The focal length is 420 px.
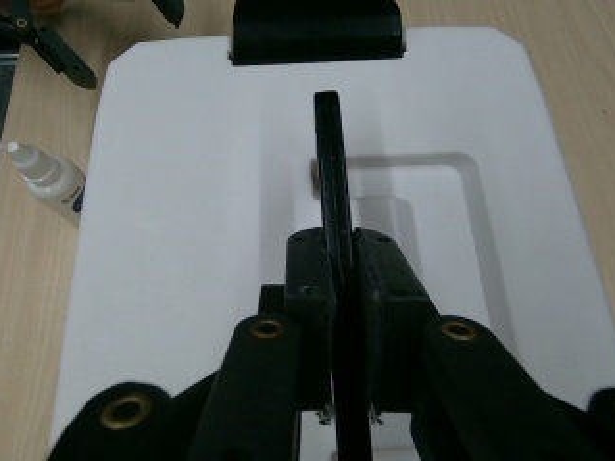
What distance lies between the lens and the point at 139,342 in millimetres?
108

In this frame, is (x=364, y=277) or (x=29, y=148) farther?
(x=29, y=148)

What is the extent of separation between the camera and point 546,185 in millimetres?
150

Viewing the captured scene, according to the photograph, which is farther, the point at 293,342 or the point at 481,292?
the point at 481,292

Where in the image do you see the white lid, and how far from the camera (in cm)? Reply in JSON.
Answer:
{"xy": [198, 193], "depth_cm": 13.5}

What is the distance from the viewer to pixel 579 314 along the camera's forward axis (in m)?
0.128

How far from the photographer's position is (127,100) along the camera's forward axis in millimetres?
155

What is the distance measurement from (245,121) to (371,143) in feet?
0.151

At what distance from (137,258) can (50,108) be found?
0.274 metres

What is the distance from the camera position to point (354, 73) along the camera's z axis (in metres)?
0.163

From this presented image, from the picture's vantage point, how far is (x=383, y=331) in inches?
2.86

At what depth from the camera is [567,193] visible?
0.149 meters

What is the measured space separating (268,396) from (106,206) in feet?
0.333

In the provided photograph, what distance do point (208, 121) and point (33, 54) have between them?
29.2 centimetres

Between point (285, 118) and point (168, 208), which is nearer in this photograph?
point (168, 208)

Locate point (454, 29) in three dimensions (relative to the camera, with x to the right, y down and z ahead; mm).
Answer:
(61, -83, 173)

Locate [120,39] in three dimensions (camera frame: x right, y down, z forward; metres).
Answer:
(-0.160, -0.164, 0.350)

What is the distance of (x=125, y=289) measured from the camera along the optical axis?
0.384 feet
